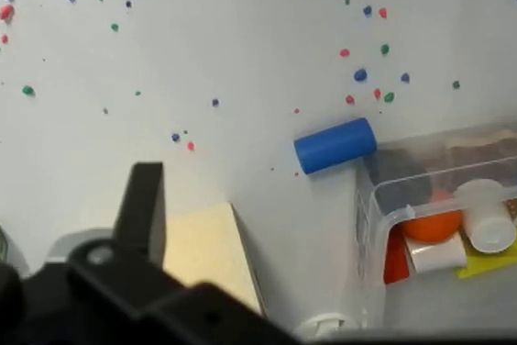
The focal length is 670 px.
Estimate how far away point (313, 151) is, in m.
0.539
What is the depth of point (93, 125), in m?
0.517
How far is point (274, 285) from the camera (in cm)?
64.6
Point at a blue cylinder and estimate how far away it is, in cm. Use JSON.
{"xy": [335, 146], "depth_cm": 54.1}
